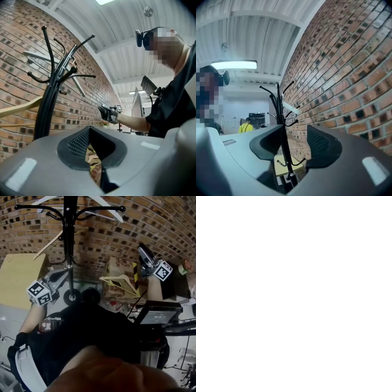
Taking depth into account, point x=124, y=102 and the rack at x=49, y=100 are 502.6 cm apart.
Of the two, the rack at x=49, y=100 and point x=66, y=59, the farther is point x=66, y=59.
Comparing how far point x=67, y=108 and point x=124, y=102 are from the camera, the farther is point x=124, y=102.
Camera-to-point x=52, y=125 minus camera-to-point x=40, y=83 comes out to 5.6 cm.
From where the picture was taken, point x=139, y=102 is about 71.8 cm away.
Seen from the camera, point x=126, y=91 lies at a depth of 337.8 cm.
